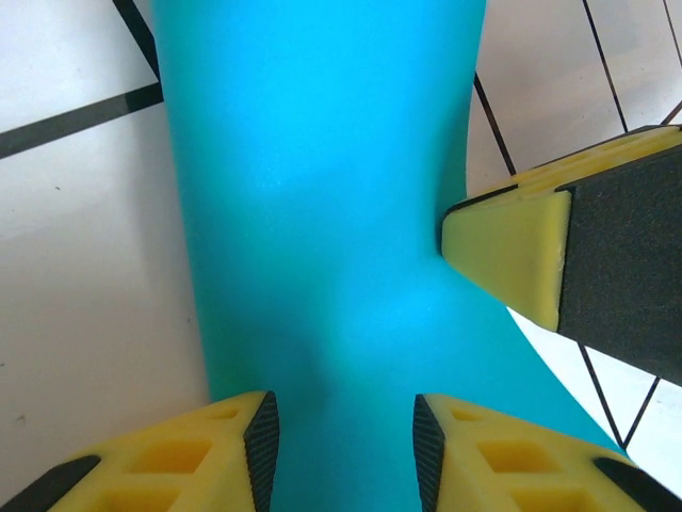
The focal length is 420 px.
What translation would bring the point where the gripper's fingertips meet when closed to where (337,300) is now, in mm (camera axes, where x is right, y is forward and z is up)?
(-2, 11, 24)

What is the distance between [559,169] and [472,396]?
0.237 feet

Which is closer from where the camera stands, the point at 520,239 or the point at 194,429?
the point at 194,429

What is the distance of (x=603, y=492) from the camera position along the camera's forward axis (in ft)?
0.18

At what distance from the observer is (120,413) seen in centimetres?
8.1

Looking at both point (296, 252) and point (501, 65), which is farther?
point (501, 65)

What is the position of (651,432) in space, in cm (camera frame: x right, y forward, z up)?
(15.1, 20.2, -8.4)

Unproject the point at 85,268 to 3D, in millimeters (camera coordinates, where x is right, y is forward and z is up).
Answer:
(-48, 79, -2)

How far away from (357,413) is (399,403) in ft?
0.04

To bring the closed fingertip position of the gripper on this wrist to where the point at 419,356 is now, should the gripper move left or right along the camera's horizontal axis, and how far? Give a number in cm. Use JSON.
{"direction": "right", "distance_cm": 2.1}

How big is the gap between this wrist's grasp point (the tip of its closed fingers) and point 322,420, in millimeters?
10

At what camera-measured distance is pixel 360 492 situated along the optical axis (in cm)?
10.5

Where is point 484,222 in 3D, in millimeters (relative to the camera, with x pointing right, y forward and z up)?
(39, 113, 10)

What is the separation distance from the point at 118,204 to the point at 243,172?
0.084 ft

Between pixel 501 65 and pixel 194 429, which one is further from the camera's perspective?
pixel 501 65

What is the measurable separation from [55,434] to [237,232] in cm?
5.0

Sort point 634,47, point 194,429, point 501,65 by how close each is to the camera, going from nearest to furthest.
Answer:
point 194,429, point 501,65, point 634,47

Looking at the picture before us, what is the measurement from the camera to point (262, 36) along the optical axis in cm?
9.2

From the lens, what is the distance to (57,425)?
0.07 metres

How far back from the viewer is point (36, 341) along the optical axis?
7.4cm

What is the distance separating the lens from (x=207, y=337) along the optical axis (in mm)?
90

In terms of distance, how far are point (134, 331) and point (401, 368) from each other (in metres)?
0.07

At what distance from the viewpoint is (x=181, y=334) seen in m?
0.09

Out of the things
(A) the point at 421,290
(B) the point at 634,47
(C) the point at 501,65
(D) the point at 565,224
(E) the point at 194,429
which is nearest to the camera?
(E) the point at 194,429

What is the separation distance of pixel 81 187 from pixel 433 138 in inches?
3.67

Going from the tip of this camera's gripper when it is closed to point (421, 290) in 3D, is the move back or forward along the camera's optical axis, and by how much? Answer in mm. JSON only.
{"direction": "forward", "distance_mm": 27}

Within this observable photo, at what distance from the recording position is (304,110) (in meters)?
0.10
